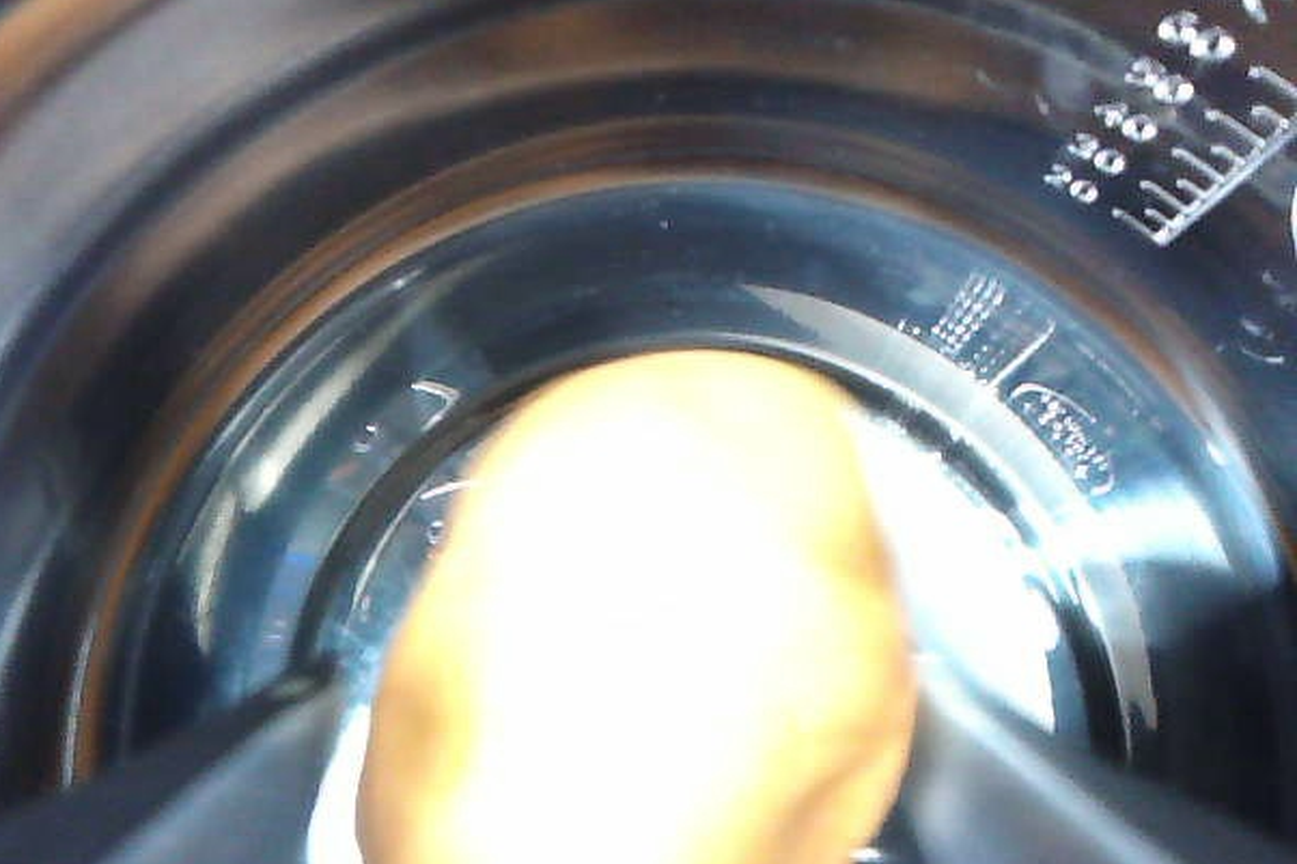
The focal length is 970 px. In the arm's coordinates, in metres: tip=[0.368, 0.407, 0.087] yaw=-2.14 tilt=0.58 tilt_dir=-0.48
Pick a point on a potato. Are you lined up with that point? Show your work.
Potato: pixel (640, 664)
Going straight down, the gripper lands at: (623, 676)
Gap right in the picture ~ 0.004 m
Gap up in the picture ~ 0.000 m
Picture right, in the arm's axes = (cos(yaw), sin(yaw)) = (cos(-2.14), sin(-2.14)) = (-0.539, -0.842)
Picture up, in the arm's axes = (-sin(yaw), cos(yaw)) = (0.842, -0.539)
Move = gap right * picture right + gap up * picture up = 0.004 * (-0.539, -0.842) + 0.000 * (0.842, -0.539) = (-0.002, -0.003) m
New position = tip + move = (0.368, 0.407) + (-0.002, -0.003) = (0.366, 0.404) m
Distance to move = sqrt((-0.002)**2 + (-0.003)**2) = 0.004 m
Lined up (within 0.02 m)? 0.004 < 0.02, so yes
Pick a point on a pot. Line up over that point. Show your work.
Pot: pixel (115, 298)
Going straight down, the gripper lands at: (623, 676)
Gap right in the picture ~ -0.066 m
Gap up in the picture ~ 0.047 m
Picture right, in the arm's axes = (cos(yaw), sin(yaw)) = (cos(-2.14), sin(-2.14)) = (-0.539, -0.842)
Picture up, in the arm's axes = (-sin(yaw), cos(yaw)) = (0.842, -0.539)
Move = gap right * picture right + gap up * picture up = -0.066 * (-0.539, -0.842) + 0.047 * (0.842, -0.539) = (0.075, 0.030) m
New position = tip + move = (0.368, 0.407) + (0.075, 0.030) = (0.443, 0.437) m
Distance to move = sqrt(0.075**2 + 0.030**2) = 0.081 m
Lined up to begin with (within 0.02 m)? 0.081 >= 0.02, so no
